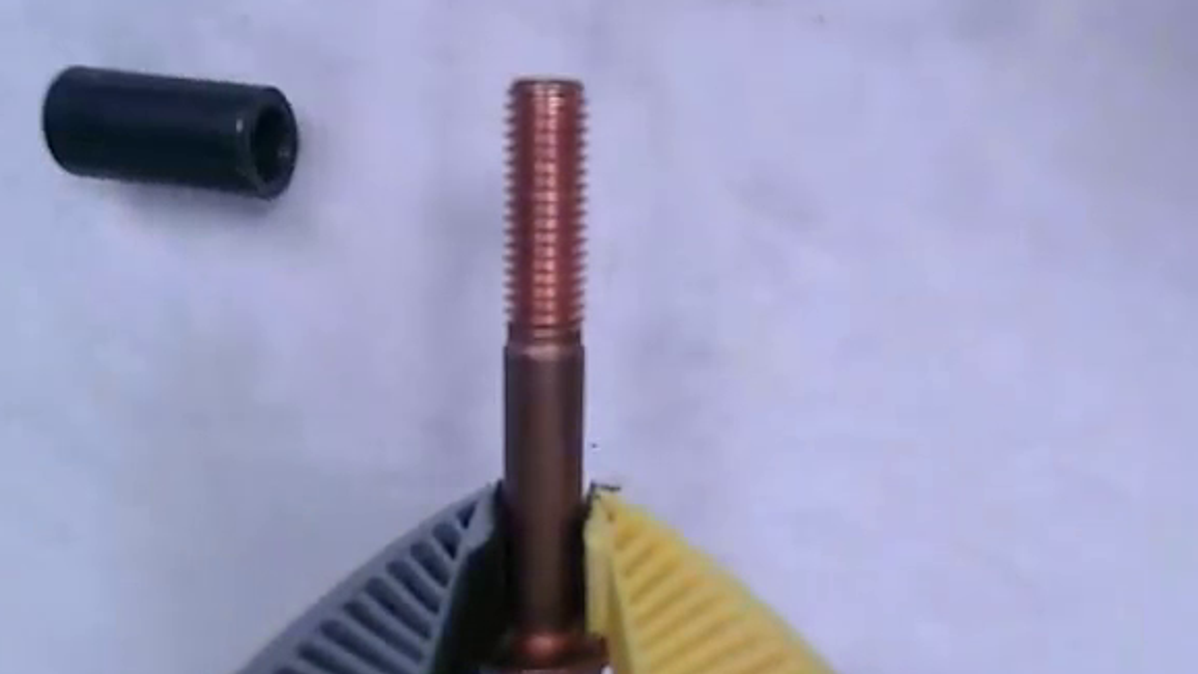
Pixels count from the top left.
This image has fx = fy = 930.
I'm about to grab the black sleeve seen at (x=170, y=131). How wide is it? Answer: Maybe 1.7cm.
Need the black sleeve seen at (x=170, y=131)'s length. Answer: It comes to about 3.9cm.
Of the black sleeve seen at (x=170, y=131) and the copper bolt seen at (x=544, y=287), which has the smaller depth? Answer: Closer: the copper bolt
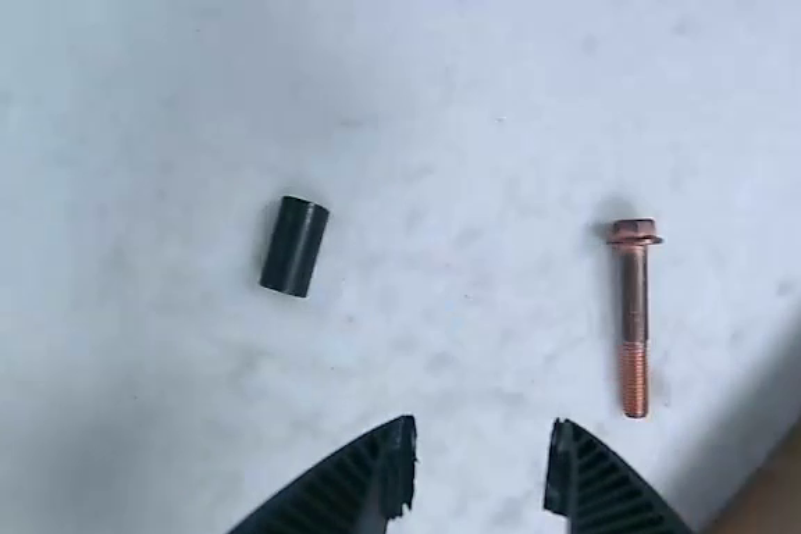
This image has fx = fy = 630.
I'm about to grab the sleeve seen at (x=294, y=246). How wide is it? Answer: Maybe 1.6cm.
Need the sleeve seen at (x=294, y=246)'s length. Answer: It comes to about 3.2cm.
